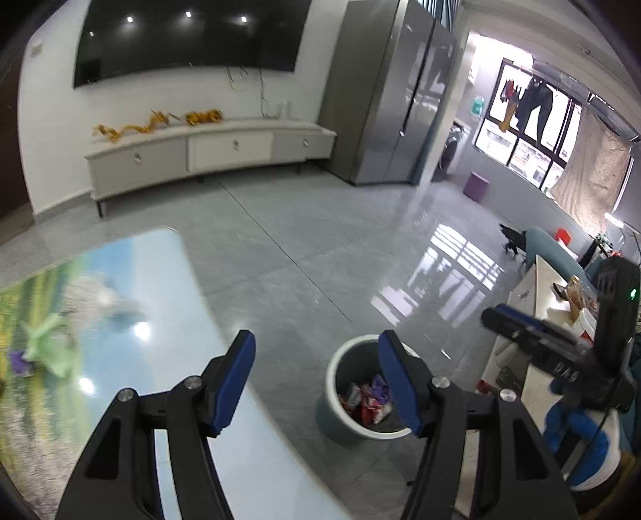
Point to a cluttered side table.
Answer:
(553, 288)

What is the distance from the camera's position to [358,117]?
62.81 inches

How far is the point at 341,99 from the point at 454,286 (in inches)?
64.07

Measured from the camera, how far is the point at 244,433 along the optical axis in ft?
0.616

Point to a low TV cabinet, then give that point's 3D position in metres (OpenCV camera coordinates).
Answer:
(208, 152), at (-0.664, -0.720, 1.284)

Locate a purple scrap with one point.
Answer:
[18,362]

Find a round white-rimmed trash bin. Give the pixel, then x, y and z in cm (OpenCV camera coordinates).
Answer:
(333,374), at (3.1, 20.7, 45.4)

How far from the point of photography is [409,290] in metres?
1.106

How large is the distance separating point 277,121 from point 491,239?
85.31 inches

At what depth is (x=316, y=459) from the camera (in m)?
0.513

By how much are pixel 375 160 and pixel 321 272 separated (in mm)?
1260

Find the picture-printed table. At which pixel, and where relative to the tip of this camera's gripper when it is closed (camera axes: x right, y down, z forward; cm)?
(168, 304), offset (-18.8, 0.9, 14.0)

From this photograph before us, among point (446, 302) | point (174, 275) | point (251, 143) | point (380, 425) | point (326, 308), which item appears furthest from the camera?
point (251, 143)

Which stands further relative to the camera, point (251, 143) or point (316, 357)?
point (251, 143)

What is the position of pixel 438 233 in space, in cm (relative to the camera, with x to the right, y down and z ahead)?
(90.4, -26.8, 166.1)

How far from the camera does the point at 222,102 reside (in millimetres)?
1323

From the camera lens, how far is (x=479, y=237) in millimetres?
1887

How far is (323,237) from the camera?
1274 millimetres

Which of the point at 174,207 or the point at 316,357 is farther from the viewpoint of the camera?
the point at 174,207

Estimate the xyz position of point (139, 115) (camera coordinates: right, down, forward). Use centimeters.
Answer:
(-110.5, -96.0, 99.4)

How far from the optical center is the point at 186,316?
10.46 inches

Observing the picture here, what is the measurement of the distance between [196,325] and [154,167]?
4.349ft
